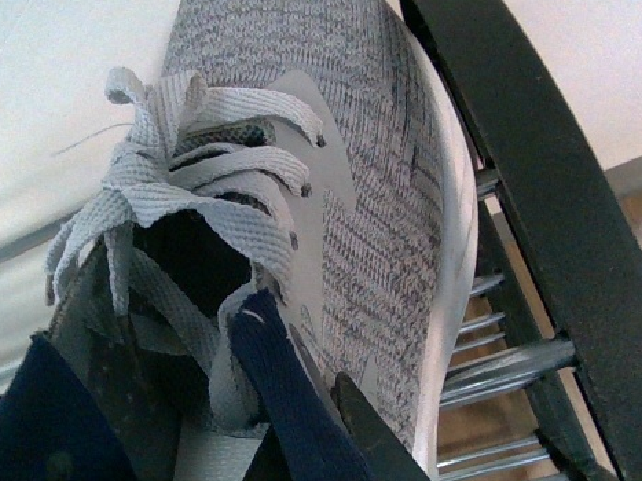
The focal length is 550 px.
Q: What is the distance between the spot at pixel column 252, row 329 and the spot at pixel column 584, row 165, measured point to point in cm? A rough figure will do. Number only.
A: 9
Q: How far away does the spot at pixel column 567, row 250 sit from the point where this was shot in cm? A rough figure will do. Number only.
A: 12
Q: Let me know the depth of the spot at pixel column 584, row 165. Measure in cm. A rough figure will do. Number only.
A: 12
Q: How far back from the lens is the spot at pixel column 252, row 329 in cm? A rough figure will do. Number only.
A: 7
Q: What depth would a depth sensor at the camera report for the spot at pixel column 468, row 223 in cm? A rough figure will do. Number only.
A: 14
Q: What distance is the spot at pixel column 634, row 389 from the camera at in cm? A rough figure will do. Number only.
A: 11
